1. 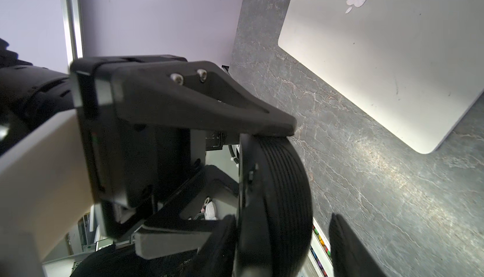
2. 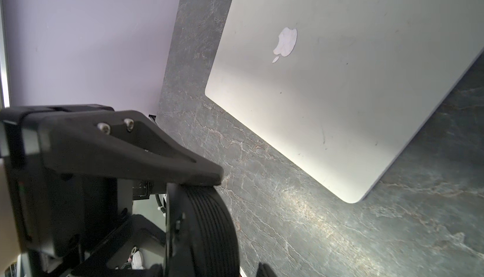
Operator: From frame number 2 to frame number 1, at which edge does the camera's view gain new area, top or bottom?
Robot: Bottom.
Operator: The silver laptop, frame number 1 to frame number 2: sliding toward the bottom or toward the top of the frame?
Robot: Toward the bottom.
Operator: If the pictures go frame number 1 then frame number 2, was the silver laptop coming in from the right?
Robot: Yes.
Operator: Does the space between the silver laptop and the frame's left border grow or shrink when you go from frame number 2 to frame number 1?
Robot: Grow.
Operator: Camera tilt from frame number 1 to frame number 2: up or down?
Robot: Up.
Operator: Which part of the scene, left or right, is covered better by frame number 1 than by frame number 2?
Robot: Left.
